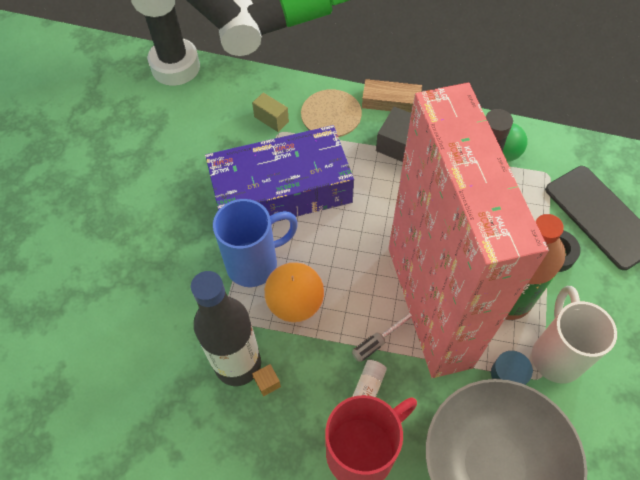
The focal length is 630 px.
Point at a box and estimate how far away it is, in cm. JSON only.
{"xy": [459, 230], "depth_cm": 55.8}
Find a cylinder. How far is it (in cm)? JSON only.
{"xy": [512, 367], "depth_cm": 76.1}
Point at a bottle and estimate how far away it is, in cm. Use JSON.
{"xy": [224, 331], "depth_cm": 64.6}
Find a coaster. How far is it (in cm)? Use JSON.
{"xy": [331, 111], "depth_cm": 99.0}
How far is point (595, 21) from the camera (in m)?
2.354
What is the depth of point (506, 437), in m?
0.744
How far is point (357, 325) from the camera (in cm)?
81.8
